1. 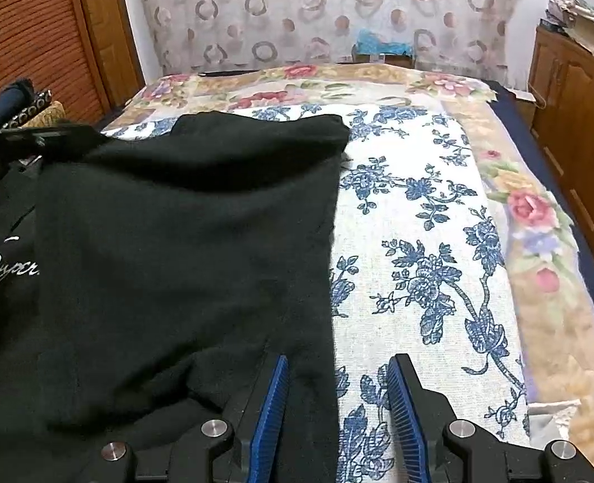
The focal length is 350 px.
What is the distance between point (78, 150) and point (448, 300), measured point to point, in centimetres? About 20.1 cm
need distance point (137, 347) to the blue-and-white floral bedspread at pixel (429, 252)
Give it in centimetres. About 13.1 cm
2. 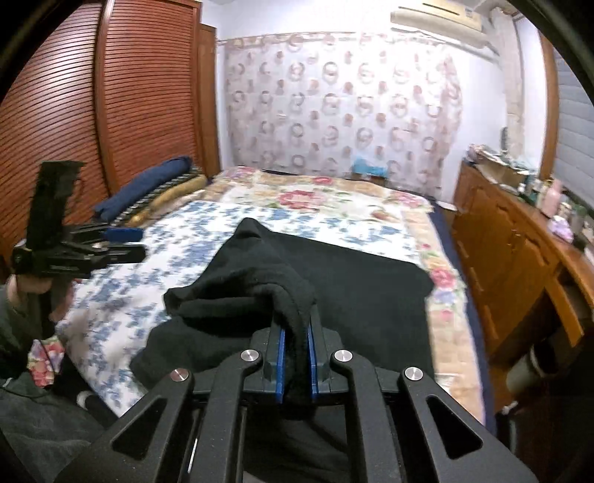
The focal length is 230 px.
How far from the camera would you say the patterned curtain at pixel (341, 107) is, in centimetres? About 162.9 cm
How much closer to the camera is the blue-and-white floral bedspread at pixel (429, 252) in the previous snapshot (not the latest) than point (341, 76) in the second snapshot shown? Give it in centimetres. 131.5 cm
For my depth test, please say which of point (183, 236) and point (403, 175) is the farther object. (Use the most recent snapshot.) Point (403, 175)
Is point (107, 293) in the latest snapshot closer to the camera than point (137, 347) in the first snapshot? No
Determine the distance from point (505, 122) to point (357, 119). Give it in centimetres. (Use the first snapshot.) About 79.9 cm
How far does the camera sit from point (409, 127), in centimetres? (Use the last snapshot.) About 151.3 cm
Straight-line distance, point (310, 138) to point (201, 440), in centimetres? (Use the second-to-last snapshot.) About 17.2 cm
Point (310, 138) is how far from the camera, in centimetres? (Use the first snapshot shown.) About 20.1 cm
